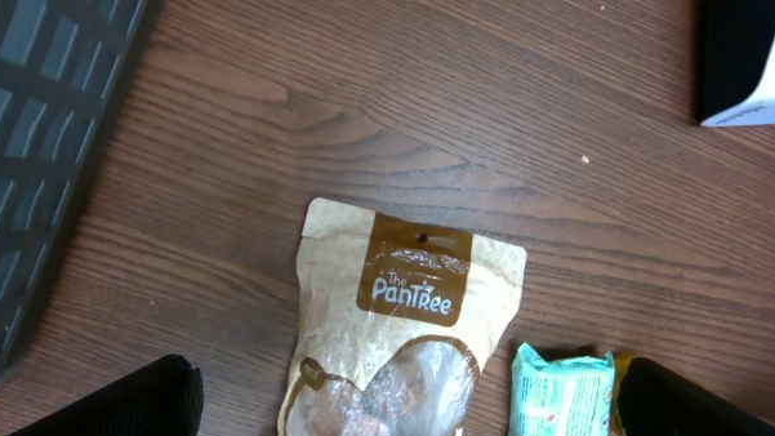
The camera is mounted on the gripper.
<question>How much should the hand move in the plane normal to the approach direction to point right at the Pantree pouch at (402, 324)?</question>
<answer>4 mm right and 98 mm down</answer>
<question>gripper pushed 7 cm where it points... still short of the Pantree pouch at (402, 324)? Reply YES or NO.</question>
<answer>YES</answer>
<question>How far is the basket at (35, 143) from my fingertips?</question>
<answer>About 201 mm</answer>
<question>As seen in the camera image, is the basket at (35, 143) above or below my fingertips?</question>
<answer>Above</answer>
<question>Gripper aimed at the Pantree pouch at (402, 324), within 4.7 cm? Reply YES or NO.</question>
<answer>NO</answer>
